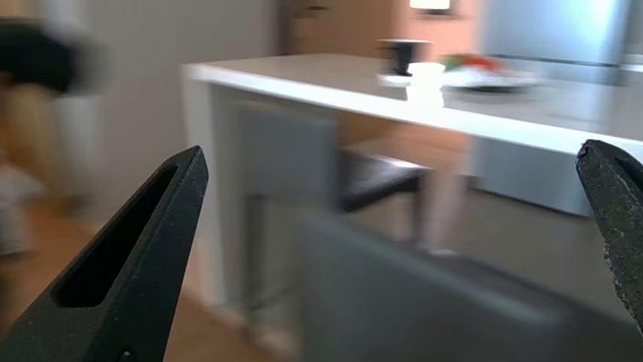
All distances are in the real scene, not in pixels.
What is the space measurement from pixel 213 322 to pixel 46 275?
78.6cm

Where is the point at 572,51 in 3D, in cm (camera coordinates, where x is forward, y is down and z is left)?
(218.6, -61.3, -118.8)

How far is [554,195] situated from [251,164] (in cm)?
182.4

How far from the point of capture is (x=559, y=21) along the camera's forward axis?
2.195 meters

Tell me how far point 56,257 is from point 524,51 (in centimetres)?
235.5

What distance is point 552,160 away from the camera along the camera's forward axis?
7.914ft

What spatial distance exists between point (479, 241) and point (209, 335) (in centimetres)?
125.0

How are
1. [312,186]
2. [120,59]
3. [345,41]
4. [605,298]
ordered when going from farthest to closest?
[345,41] → [120,59] → [605,298] → [312,186]

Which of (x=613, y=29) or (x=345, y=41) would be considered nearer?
(x=613, y=29)

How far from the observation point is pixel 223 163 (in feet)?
5.272

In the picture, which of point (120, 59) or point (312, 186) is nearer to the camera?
point (312, 186)

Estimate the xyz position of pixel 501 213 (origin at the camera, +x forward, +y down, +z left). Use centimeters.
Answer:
(244.5, 17.1, -93.5)

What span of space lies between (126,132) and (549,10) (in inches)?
83.38

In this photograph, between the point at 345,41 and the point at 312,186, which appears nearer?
the point at 312,186

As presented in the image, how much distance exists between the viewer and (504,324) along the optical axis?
406 mm

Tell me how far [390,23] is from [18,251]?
2839 mm

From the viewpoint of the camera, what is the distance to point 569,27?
216.7cm

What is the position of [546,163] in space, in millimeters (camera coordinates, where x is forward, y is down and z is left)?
(2443, -88, -1176)

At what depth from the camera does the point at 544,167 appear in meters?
2.455

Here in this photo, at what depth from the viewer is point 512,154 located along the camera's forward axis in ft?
8.451

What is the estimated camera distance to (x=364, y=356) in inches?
21.87

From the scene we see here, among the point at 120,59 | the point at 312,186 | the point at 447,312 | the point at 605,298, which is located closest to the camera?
the point at 447,312

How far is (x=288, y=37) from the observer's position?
309.5 centimetres
